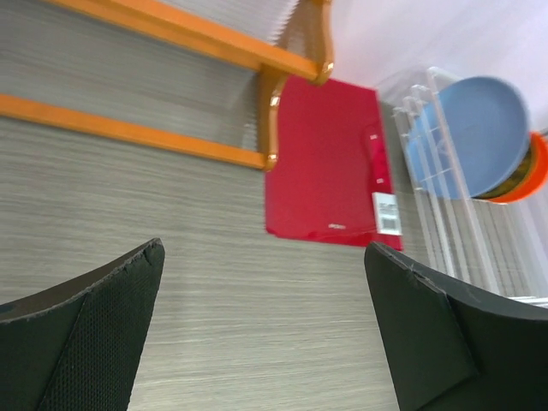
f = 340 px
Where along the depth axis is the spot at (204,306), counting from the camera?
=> The depth is 36.9 centimetres.
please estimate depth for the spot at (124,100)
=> 41.1 centimetres, roughly.
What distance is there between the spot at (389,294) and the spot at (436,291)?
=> The distance is about 3.4 centimetres.
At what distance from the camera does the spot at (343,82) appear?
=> The camera is 61.2 centimetres from the spot at (343,82).
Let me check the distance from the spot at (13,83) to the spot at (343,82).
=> Best guess: 49.0 centimetres.
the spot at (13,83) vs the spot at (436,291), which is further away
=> The spot at (13,83).
